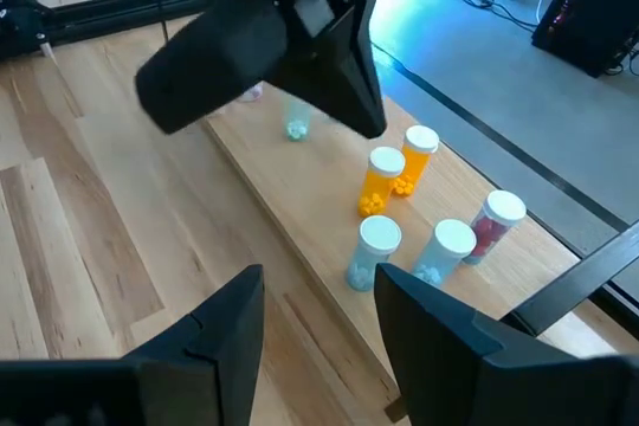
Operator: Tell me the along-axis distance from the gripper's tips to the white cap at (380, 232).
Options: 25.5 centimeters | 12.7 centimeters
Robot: 12.7 centimeters
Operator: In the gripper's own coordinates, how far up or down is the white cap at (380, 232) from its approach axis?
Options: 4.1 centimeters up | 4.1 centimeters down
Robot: 4.1 centimeters down
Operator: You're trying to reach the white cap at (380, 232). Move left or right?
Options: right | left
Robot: right
